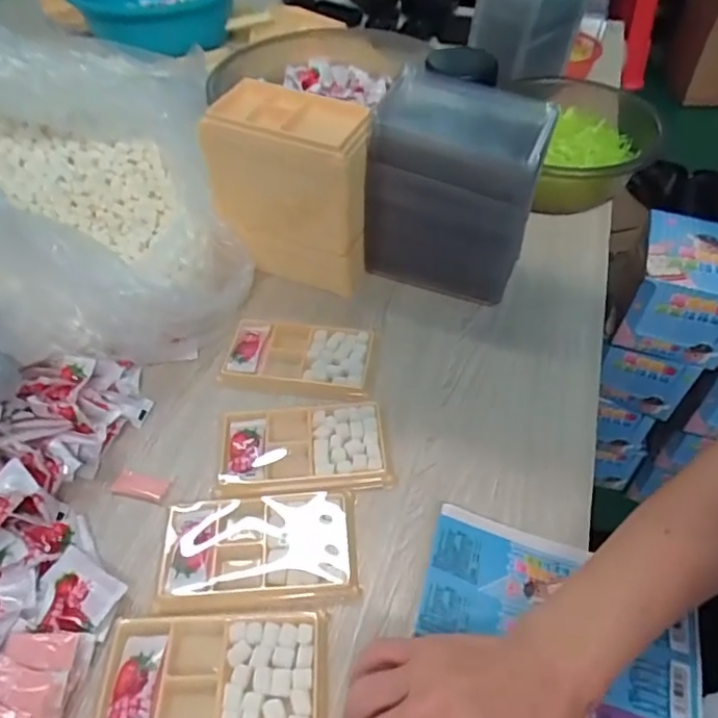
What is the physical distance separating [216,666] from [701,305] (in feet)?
2.434

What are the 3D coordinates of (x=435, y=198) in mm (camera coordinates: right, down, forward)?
(67, -142, 514)

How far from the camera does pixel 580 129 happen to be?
73.3cm

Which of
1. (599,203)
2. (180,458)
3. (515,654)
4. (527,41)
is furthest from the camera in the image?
(527,41)

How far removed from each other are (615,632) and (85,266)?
44.1cm

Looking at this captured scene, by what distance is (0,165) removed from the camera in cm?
66.8

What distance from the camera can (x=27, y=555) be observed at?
39.1 cm

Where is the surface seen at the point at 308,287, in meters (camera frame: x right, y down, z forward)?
(-0.052, -0.073, 0.595)

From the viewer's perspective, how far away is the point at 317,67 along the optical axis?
79.8 cm

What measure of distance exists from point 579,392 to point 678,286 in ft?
1.272

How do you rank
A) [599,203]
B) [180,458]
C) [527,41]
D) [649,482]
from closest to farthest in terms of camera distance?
[180,458] < [599,203] < [527,41] < [649,482]

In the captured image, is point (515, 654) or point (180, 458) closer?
point (515, 654)

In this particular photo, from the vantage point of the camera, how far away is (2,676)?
0.341 metres

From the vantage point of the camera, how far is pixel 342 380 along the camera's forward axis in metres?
0.502

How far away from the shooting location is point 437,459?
461 millimetres

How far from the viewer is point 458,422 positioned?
1.601ft

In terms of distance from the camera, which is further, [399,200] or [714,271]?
[714,271]

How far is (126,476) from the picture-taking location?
1.489 ft

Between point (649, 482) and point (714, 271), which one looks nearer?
point (714, 271)

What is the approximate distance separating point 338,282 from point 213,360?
0.142m

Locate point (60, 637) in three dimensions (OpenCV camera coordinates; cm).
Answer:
(-18.5, 17.3, 36.2)

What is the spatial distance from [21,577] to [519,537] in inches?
13.23

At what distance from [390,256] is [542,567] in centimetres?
32.1
